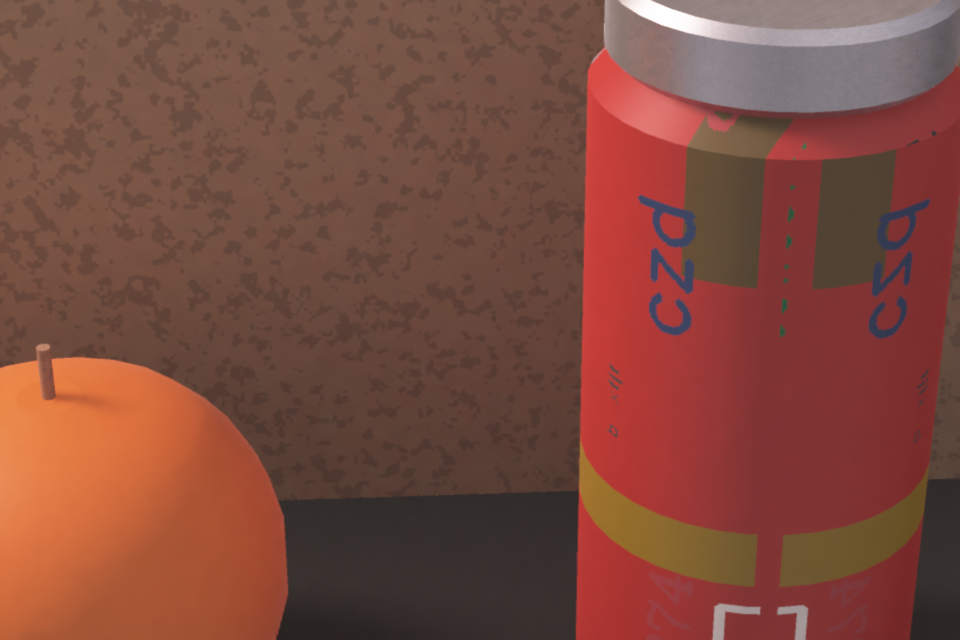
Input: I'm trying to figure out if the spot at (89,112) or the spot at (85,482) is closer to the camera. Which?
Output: spot at (85,482)
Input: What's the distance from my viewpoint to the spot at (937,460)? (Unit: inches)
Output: 20
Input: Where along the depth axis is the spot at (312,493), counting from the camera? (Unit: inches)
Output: 20
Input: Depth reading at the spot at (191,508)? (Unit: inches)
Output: 15
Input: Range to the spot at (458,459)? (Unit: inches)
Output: 20
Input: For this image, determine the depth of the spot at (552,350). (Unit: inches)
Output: 19
